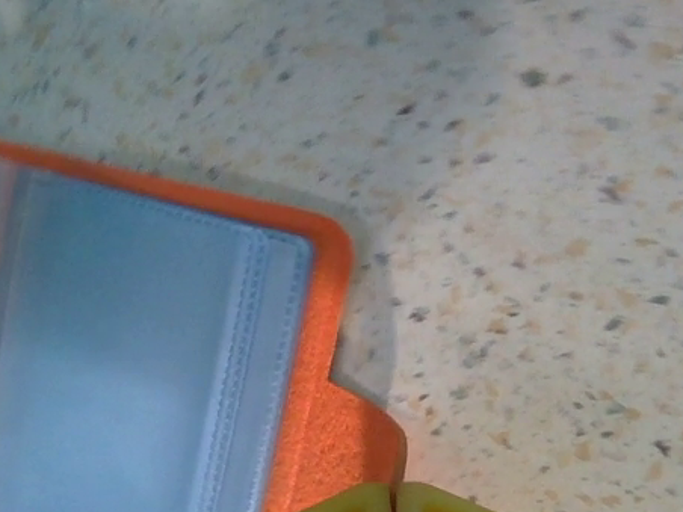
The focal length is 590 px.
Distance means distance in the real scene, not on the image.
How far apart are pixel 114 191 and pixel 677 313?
111 millimetres

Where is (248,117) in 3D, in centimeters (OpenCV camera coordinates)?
(-1.8, -2.8, 12.2)

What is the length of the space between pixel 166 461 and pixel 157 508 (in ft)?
0.034

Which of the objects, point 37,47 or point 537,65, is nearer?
point 537,65

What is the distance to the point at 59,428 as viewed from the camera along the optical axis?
130mm

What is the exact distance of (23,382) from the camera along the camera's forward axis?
133mm

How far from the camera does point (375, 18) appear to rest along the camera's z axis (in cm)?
11.4

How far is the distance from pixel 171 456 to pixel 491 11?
0.345 ft

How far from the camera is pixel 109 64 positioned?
13.4cm

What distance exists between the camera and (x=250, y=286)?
0.116 m

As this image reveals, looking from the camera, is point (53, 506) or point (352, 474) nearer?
point (352, 474)

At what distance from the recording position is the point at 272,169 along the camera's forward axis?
0.120 m

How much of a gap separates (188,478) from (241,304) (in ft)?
0.122

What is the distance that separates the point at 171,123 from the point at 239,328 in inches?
1.82

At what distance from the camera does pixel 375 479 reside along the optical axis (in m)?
0.108

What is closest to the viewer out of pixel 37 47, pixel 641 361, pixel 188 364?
pixel 641 361

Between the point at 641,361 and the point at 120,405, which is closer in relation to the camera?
the point at 641,361

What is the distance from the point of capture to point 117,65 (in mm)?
134

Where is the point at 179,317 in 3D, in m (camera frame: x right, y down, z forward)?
(-0.032, 0.013, 0.121)

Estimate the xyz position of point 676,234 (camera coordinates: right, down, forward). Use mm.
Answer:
(55, -4, 94)

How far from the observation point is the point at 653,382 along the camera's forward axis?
0.094 meters

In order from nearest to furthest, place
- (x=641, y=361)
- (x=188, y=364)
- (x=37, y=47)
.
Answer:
(x=641, y=361), (x=188, y=364), (x=37, y=47)
